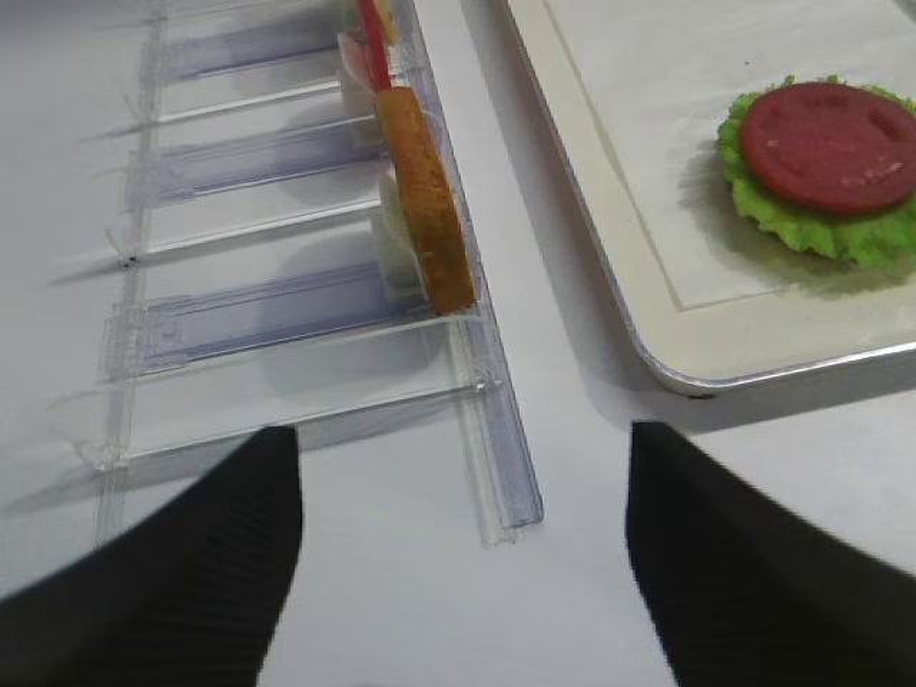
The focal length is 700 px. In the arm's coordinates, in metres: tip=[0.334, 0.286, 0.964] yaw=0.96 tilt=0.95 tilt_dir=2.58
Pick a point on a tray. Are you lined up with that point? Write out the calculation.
Tray: pixel (796, 329)
Spot straight below the gripper: (490, 630)
Error right in the picture ≈ 0.139 m
Error up in the picture ≈ 0.121 m
Picture right, in the arm's axes = (cos(yaw), sin(yaw)) = (cos(0.96), sin(0.96)) = (0.574, 0.819)
Picture up, in the arm's axes = (-sin(yaw), cos(yaw)) = (-0.819, 0.574)
Move = error right · picture right + error up · picture up = 0.139 · (0.574, 0.819) + 0.121 · (-0.819, 0.574) = (-0.019, 0.183) m
New position = tip + move = (0.334, 0.286) + (-0.019, 0.183) = (0.315, 0.469) m
Distance to move = √((-0.019)² + 0.183²) = 0.184 m
Lined up (within 0.02 m)? 0.184 ≥ 0.02, so no
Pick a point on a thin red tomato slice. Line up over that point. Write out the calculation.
Thin red tomato slice: pixel (832, 146)
Spot straight below the gripper: (490, 630)
Error right in the picture ≈ 0.168 m
Error up in the picture ≈ 0.203 m
Picture right, in the arm's axes = (cos(yaw), sin(yaw)) = (cos(0.96), sin(0.96)) = (0.574, 0.819)
Picture up, in the arm's axes = (-sin(yaw), cos(yaw)) = (-0.819, 0.574)
Move = error right · picture right + error up · picture up = 0.168 · (0.574, 0.819) + 0.203 · (-0.819, 0.574) = (-0.070, 0.254) m
New position = tip + move = (0.334, 0.286) + (-0.070, 0.254) = (0.264, 0.540) m
Distance to move = √((-0.070)² + 0.254²) = 0.263 m
Lined up to begin with (within 0.02 m)? 0.263 ≥ 0.02, so no
